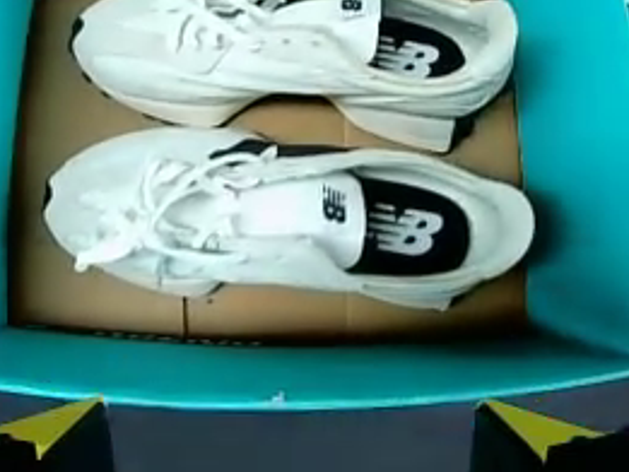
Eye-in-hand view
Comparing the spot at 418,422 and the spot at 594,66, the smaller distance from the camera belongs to the spot at 594,66.
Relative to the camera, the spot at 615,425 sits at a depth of 0.373 m.
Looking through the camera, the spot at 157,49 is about 0.282 m away.
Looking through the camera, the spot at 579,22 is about 0.272 m away.
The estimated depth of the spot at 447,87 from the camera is 0.274 m.
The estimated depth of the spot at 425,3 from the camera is 0.290 m.
